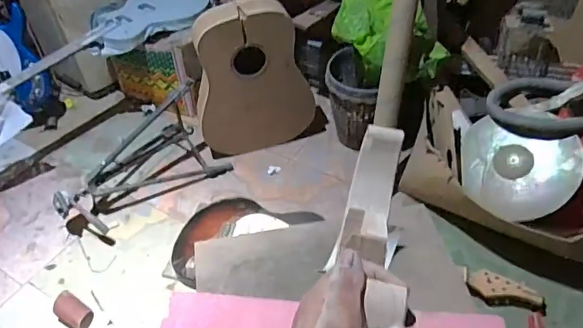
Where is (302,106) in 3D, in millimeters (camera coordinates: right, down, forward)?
(30, -183, 1540)

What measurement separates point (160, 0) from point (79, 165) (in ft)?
2.114

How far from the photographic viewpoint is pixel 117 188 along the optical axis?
4.911 ft

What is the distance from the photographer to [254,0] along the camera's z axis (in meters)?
1.378

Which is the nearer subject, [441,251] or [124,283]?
[441,251]

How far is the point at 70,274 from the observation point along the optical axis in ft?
4.345

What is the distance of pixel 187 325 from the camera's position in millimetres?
758

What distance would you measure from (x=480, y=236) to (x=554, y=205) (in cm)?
20.2

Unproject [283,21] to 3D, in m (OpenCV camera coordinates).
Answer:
(-0.027, -0.399, 1.356)

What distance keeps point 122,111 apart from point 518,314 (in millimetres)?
1421

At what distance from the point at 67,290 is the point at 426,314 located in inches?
37.76

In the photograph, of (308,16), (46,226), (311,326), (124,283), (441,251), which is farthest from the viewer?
(308,16)

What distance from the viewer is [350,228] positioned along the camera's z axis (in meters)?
0.476

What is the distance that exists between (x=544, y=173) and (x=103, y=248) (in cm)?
119.6

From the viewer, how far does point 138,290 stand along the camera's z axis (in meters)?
1.262

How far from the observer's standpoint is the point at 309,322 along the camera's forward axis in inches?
12.81

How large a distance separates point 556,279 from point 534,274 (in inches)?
2.04

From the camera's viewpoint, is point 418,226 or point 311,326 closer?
point 311,326

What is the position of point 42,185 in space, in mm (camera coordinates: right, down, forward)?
(-847, 73, 1559)

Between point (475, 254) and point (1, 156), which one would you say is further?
point (1, 156)

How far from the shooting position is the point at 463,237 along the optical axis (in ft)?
4.360

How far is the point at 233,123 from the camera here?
1.545m

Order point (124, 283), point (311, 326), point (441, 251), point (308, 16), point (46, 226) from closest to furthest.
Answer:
point (311, 326), point (441, 251), point (124, 283), point (46, 226), point (308, 16)
